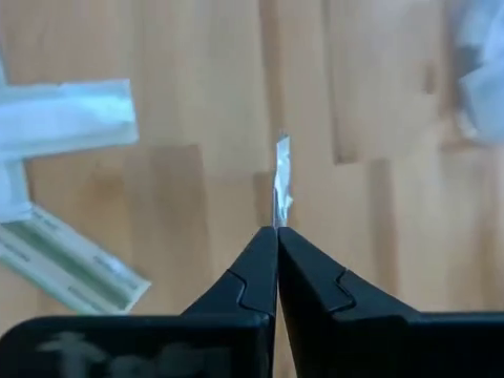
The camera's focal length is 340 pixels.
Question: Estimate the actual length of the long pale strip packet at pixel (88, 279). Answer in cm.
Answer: 7.7

